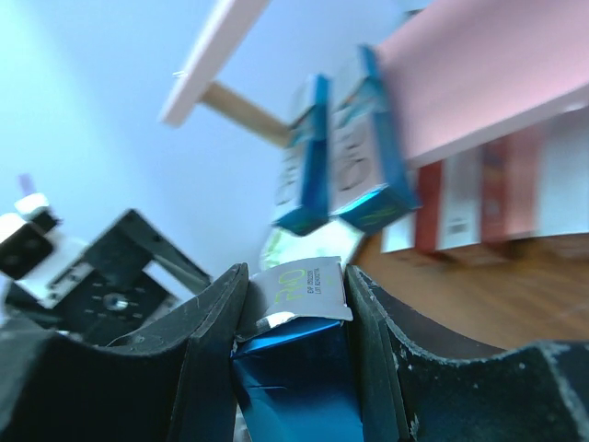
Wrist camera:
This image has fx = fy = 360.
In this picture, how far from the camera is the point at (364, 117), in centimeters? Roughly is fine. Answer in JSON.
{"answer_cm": 29}
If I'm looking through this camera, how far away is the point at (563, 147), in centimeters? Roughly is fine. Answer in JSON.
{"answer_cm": 30}
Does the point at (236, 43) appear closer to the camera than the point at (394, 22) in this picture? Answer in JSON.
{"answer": true}
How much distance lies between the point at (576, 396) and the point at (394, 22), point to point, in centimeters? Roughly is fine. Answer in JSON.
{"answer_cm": 92}
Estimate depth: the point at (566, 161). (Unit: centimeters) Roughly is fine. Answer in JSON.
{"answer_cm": 29}
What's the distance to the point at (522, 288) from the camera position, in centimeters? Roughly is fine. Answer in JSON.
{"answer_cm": 37}
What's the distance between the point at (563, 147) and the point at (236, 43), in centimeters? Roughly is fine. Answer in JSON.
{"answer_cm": 27}
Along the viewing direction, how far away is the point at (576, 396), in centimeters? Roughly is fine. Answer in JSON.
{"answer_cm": 3}
